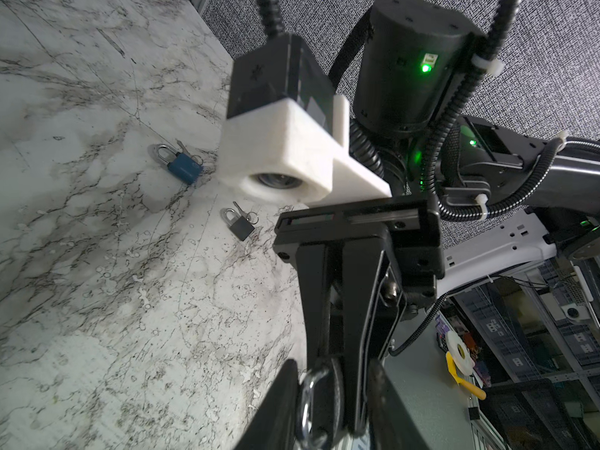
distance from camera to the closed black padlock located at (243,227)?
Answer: Approx. 41 cm
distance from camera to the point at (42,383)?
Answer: Approx. 22 cm
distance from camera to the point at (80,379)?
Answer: Approx. 23 cm
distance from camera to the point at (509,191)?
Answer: Approx. 20 cm
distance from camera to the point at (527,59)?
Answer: Approx. 47 cm
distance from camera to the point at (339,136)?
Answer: Approx. 10 cm
